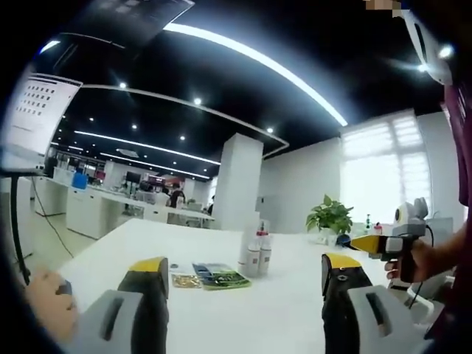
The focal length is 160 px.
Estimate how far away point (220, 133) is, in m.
3.626
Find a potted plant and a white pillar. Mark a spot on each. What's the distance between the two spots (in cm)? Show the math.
Potted plant: pixel (330, 217), depth ≈ 101.7 cm
White pillar: pixel (241, 158), depth ≈ 325.1 cm
Difference in the image plane ≈ 107.0 cm
Depth difference = 325.1 - 101.7 = 223.4 cm
Total distance = √(difference in the image plane² + depth difference²) = √(107.0² + 223.4²) = 247.7 cm
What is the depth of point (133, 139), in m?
3.974
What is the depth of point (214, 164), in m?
5.170
